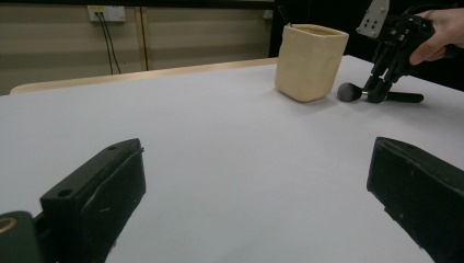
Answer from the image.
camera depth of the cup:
34.1 centimeters
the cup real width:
9.7 centimeters
